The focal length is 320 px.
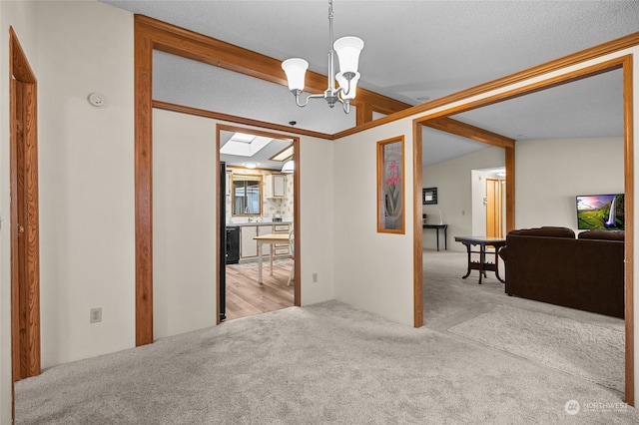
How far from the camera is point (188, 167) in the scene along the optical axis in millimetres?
2914

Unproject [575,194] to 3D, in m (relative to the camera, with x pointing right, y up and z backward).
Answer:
(5.15, 0.37, -6.39)

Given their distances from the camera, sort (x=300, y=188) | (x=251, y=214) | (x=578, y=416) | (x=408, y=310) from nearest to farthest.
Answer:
(x=578, y=416)
(x=408, y=310)
(x=300, y=188)
(x=251, y=214)

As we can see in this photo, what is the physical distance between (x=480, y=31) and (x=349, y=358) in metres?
2.91

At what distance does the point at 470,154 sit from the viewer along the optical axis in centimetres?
823

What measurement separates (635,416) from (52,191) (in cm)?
374

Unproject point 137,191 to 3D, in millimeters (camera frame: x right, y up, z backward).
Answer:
(-1437, 169, -2506)

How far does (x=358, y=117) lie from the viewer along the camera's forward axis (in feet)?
13.6

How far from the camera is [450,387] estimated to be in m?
1.92

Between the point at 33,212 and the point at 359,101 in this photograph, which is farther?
the point at 359,101

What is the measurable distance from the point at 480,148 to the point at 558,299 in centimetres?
522

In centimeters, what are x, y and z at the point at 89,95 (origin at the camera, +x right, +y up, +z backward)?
(-170, 87, -234)

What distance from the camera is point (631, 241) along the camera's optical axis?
1747 millimetres

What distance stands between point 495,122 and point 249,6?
190 inches

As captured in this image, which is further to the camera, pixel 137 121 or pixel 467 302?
pixel 467 302

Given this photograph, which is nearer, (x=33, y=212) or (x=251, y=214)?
(x=33, y=212)

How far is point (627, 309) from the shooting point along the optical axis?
1780mm

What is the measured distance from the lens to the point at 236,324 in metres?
3.08

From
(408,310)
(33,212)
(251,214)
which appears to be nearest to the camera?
(33,212)

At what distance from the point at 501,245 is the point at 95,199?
501 cm

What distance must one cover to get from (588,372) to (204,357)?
2.62 m

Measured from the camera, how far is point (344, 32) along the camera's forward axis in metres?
2.78

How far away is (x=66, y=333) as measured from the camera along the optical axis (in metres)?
2.27
